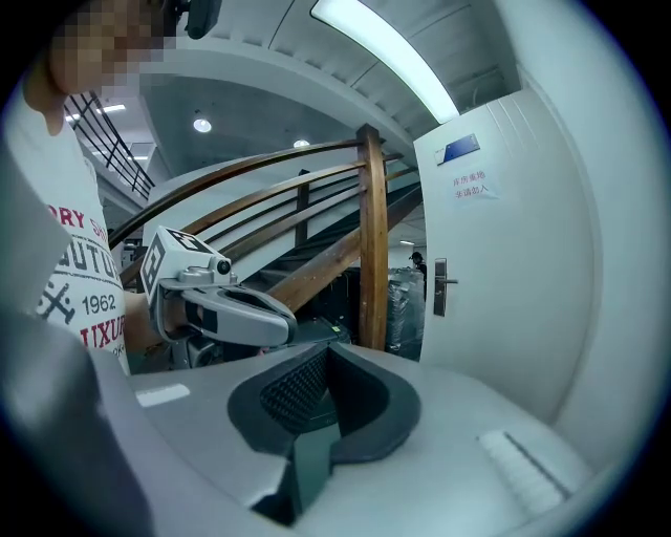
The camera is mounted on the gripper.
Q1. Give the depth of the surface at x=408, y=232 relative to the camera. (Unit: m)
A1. 4.000 metres

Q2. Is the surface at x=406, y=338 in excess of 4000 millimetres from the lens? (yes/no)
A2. no

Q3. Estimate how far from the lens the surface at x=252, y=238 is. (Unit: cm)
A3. 72.1 centimetres

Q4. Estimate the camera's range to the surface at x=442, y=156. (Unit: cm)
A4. 75.9 centimetres

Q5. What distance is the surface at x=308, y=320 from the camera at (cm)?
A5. 115.0 centimetres

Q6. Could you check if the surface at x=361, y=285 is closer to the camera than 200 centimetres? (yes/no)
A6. yes

